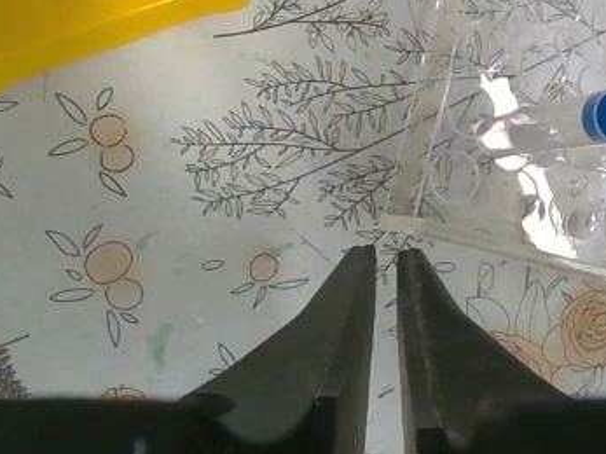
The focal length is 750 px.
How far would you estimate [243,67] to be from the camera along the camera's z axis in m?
0.223

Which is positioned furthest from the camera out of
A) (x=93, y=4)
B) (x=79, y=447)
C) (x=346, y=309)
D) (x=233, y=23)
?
(x=233, y=23)

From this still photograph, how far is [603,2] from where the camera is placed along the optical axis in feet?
0.799

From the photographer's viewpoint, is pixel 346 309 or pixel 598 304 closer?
pixel 346 309

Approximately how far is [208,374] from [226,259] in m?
0.033

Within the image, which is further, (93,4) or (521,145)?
(521,145)

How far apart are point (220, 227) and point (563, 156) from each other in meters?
0.115

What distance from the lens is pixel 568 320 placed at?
0.246 m

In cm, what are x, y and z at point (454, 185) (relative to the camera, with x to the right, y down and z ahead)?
(4.9, -1.3, 23.6)

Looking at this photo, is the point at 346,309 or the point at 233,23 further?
the point at 233,23

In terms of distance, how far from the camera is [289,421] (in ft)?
0.227

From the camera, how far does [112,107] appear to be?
217 mm

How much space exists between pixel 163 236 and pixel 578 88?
14.3cm

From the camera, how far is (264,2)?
223 mm

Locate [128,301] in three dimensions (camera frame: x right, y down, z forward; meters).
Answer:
(-0.048, 0.020, 0.220)

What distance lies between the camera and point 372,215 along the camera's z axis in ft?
0.761

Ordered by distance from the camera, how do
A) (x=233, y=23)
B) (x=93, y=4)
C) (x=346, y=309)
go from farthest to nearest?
(x=233, y=23) → (x=93, y=4) → (x=346, y=309)

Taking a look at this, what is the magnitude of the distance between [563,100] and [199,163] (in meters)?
0.121

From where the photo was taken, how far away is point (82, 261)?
21.7 centimetres

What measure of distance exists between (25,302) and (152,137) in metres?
0.056

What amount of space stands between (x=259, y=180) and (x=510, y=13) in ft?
0.326

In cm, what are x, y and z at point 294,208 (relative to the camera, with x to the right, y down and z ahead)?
(-0.2, -0.6, 22.7)

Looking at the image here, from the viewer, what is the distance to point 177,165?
22.1 centimetres
